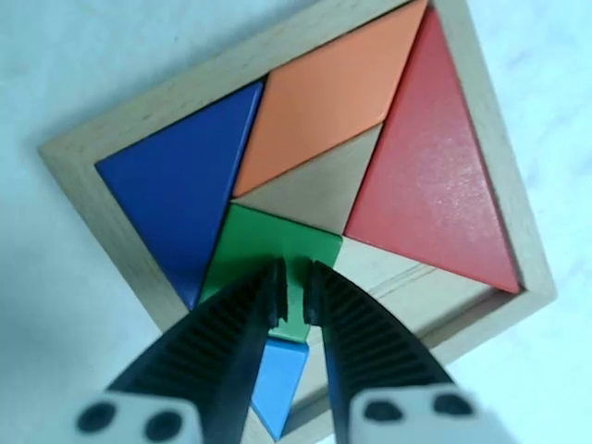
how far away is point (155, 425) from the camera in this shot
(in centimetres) Approx. 7.0 centimetres
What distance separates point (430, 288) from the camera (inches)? Approx. 5.7 inches
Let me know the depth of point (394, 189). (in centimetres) Approx. 12.7 centimetres
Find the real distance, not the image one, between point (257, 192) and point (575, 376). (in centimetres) Approx. 15.5 centimetres
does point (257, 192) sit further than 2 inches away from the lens Yes
